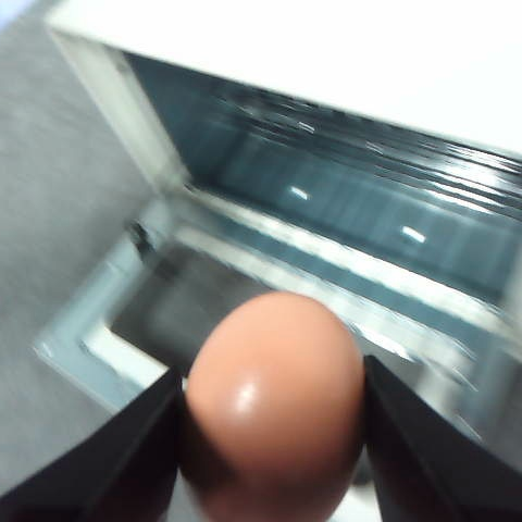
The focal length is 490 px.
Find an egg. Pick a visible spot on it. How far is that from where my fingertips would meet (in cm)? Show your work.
Where the fingertips would meet: pixel (273, 377), depth: about 12.3 cm
Egg: pixel (272, 434), depth: about 9.3 cm
Ahead = object depth - fingertip depth = 9.3 - 12.3 = -3.0 cm
Right of the fingertips: about 0.0 cm
Down from the fingertips: about 0.4 cm
Straight-line distance = sqrt(ahead^2 + right^2 + down^2) = sqrt((-3.0)^2 + 0.0^2 + 0.4^2) = 3.0 cm
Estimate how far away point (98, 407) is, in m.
0.383
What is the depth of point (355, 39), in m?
0.227
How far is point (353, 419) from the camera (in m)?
0.101
